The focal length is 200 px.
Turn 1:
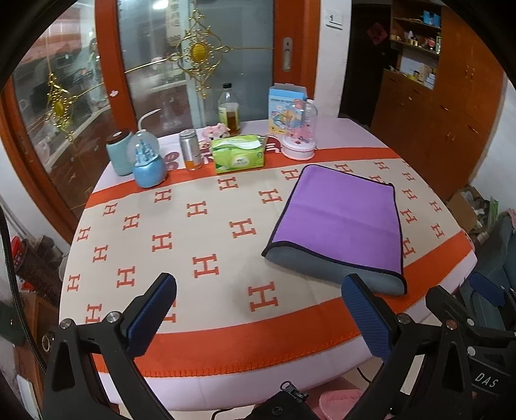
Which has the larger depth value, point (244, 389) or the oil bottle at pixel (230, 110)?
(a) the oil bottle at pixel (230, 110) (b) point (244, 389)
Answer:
(a) the oil bottle at pixel (230, 110)
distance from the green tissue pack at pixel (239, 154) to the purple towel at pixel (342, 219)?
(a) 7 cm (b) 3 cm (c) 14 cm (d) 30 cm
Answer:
(d) 30 cm
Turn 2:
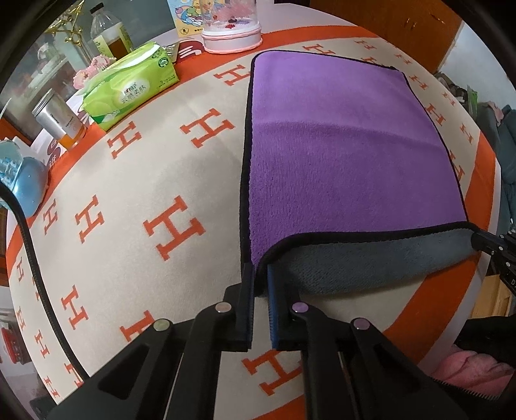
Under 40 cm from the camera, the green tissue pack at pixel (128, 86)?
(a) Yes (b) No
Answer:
(a) Yes
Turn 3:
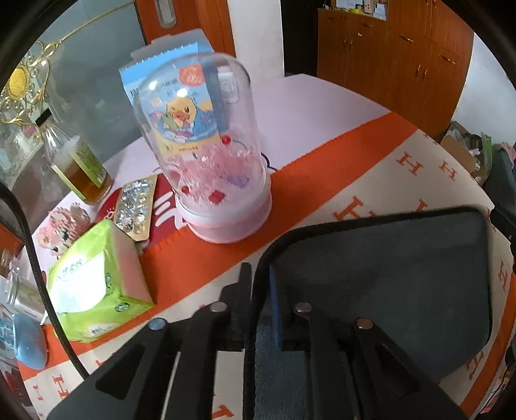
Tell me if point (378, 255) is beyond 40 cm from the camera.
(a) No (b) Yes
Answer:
(a) No
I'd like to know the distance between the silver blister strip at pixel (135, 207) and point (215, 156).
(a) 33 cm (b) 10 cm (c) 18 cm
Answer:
(c) 18 cm
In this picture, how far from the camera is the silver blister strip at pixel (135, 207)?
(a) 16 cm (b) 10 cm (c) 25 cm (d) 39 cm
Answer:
(c) 25 cm
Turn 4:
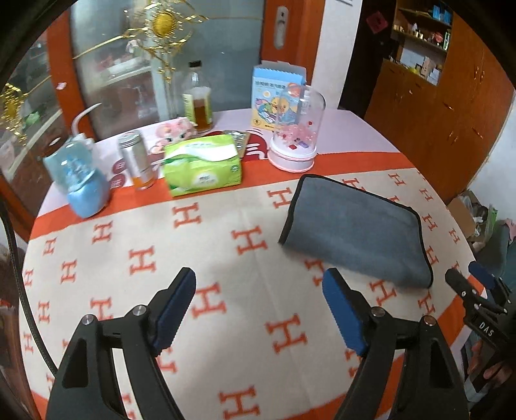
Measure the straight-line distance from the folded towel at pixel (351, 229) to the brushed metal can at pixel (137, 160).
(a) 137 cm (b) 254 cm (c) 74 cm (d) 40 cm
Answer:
(d) 40 cm
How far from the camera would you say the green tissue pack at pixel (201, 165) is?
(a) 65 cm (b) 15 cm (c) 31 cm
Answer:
(c) 31 cm
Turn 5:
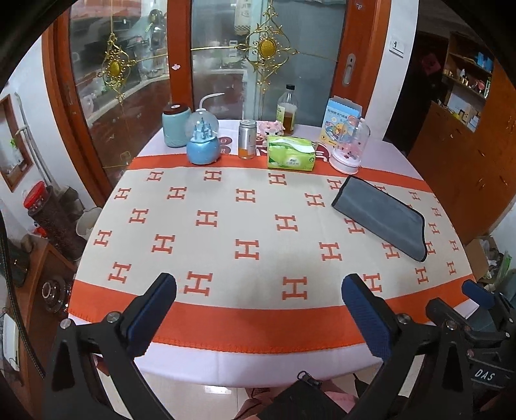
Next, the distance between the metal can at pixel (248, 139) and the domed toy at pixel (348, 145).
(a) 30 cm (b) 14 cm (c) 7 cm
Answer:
(a) 30 cm
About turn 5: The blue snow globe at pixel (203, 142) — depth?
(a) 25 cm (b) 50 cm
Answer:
(b) 50 cm
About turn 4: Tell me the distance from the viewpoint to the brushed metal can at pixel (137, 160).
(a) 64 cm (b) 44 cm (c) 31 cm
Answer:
(c) 31 cm
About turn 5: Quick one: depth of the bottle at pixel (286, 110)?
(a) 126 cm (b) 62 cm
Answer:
(b) 62 cm
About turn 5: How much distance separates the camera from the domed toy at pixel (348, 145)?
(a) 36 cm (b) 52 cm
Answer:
(b) 52 cm
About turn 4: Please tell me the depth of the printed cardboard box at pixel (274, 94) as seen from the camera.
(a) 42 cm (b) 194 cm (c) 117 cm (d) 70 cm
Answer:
(a) 42 cm
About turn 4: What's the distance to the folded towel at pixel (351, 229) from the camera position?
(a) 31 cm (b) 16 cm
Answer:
(a) 31 cm
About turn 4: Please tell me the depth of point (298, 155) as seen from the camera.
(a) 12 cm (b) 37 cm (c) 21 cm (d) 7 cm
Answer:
(b) 37 cm
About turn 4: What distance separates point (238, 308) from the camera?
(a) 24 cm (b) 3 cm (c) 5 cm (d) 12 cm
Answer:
(a) 24 cm
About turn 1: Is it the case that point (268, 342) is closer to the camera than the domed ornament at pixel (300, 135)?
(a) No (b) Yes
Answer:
(b) Yes
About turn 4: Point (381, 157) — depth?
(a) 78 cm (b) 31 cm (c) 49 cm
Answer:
(c) 49 cm
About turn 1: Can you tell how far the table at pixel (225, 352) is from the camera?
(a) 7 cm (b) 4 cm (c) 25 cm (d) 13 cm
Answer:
(c) 25 cm
